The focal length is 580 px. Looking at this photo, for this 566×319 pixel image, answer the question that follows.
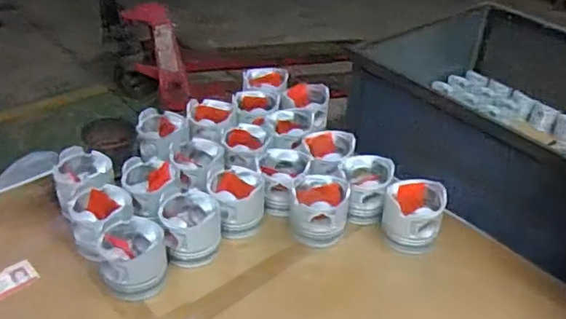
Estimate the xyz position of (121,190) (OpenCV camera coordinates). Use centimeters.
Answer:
(-26.0, 5.0, 93.2)

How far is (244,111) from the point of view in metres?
1.129

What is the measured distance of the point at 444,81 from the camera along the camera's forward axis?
2.355 metres

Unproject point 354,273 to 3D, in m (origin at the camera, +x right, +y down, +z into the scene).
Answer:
(0.111, 0.176, 0.893)

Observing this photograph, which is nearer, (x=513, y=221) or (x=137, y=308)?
(x=137, y=308)

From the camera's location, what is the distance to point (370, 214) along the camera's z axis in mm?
962

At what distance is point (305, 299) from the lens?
33.26 inches

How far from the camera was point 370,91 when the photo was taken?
2.017 meters

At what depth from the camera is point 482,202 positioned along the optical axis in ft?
5.830

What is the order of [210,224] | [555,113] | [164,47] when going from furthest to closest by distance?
[164,47] > [555,113] > [210,224]

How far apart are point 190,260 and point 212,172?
0.157 m

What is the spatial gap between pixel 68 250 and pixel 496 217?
1291mm

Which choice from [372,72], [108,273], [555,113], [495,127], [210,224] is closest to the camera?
[108,273]

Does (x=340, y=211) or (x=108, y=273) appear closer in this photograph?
(x=108, y=273)

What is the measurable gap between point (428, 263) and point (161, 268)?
0.410 meters

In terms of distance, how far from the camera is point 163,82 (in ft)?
8.990

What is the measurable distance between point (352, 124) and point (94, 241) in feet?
4.482

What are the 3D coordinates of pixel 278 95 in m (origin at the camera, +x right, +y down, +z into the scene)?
(-0.008, -0.132, 1.182)

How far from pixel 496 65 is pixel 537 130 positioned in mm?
328

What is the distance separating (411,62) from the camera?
237.4 cm

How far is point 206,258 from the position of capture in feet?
2.985

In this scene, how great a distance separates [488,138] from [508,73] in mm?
782
